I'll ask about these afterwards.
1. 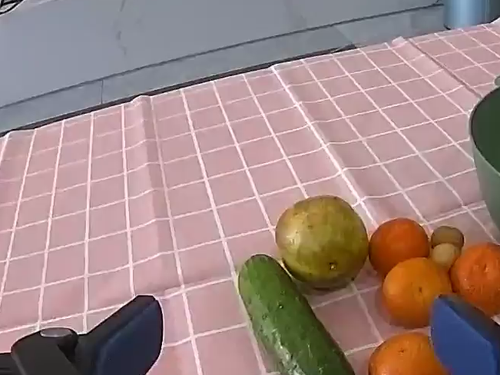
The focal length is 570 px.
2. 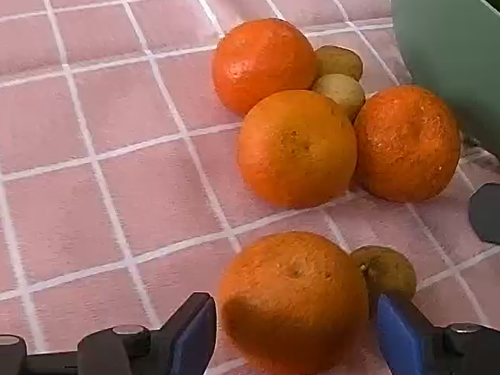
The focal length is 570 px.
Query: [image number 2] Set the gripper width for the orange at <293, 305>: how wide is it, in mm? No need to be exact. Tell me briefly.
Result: About 41 millimetres across.
